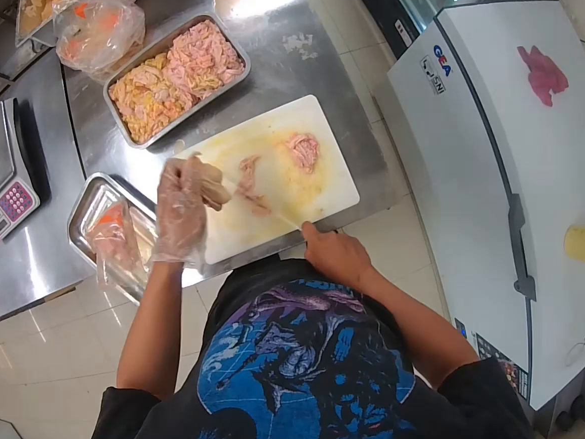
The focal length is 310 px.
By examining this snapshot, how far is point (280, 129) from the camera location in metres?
0.615

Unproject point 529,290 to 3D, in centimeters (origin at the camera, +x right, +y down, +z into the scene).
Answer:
(73.5, 22.2, 73.0)

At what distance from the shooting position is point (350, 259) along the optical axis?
521 mm

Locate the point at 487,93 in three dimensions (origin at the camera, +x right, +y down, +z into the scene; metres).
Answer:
(0.515, -0.324, 0.640)

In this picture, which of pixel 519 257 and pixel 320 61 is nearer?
pixel 320 61

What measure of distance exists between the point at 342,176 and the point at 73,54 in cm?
66.4

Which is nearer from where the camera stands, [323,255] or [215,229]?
[323,255]

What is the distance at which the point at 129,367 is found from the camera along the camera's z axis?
1.200 ft

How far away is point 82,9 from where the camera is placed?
1.494 feet

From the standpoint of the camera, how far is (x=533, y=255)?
684 mm

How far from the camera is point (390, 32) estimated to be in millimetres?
1271

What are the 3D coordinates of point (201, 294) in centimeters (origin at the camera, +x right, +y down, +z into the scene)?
(-46.5, 38.7, 151.5)

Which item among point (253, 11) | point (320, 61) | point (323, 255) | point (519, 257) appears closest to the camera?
point (323, 255)

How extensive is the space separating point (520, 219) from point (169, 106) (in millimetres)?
935

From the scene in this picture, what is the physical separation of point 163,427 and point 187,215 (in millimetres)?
265

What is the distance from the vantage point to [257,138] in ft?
2.014

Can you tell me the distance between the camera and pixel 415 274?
1.545 metres

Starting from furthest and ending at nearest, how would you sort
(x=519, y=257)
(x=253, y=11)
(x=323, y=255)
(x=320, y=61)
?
(x=253, y=11), (x=519, y=257), (x=320, y=61), (x=323, y=255)

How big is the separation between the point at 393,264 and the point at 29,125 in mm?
1667

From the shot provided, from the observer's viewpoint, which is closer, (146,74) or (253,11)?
(146,74)

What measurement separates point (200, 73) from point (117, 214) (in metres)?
0.350

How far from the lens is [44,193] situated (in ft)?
2.094

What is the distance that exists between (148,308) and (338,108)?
1.737ft
